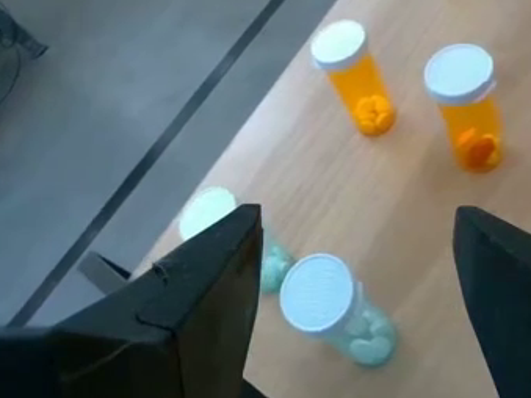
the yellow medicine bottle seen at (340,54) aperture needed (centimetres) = 2
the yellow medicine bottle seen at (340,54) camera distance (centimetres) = 23
